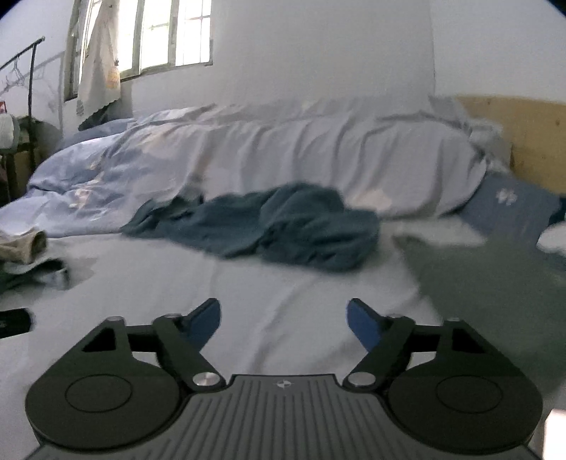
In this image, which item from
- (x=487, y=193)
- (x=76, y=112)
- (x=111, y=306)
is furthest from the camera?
(x=76, y=112)

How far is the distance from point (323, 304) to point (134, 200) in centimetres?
52.2

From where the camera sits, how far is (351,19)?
3.031ft

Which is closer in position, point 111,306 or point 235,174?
point 111,306

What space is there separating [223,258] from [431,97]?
1.058m

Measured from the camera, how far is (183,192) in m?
0.618

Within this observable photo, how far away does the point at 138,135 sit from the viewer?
0.750 meters

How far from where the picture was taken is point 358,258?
13.89 inches

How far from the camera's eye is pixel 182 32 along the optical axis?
1.008 meters

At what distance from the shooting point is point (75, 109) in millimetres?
999

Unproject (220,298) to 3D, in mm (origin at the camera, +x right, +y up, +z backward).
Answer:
(-75, -71, -309)

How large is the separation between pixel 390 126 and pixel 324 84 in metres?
0.526

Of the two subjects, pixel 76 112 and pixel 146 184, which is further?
pixel 76 112

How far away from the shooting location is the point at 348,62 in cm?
102.1

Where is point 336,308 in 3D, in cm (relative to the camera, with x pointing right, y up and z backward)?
(6.1, -7.8, -29.1)

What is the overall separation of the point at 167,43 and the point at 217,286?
1.412m

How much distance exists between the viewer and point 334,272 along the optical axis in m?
0.359

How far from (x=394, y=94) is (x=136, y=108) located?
1.279 meters

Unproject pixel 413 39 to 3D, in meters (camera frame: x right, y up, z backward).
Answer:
(0.674, 1.035, -0.951)

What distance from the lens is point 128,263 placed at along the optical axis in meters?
0.367

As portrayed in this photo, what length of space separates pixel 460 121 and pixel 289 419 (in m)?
1.088

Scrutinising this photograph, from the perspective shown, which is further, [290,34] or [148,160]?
[290,34]

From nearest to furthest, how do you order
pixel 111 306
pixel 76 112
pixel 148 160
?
pixel 111 306
pixel 148 160
pixel 76 112
